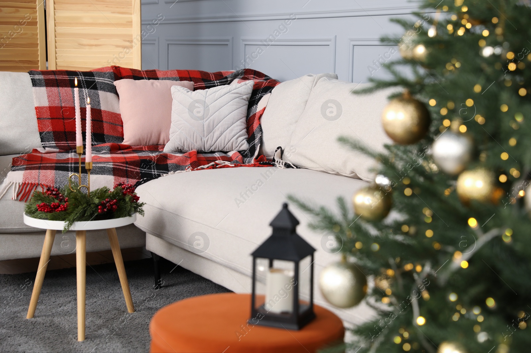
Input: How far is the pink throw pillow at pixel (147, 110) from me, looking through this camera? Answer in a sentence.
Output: From the lens, the pink throw pillow at pixel (147, 110) is about 4.12 meters away.
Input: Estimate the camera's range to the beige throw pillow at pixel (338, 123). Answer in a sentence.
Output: The beige throw pillow at pixel (338, 123) lies at roughly 3.41 meters from the camera.
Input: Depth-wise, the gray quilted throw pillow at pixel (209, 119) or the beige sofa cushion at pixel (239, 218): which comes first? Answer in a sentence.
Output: Weighing the gray quilted throw pillow at pixel (209, 119) against the beige sofa cushion at pixel (239, 218) for camera distance, the nearer is the beige sofa cushion.
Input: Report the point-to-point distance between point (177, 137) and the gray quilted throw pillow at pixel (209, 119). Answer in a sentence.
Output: The 3D distance between point (177, 137) and the gray quilted throw pillow at pixel (209, 119) comes to 0.19 meters.
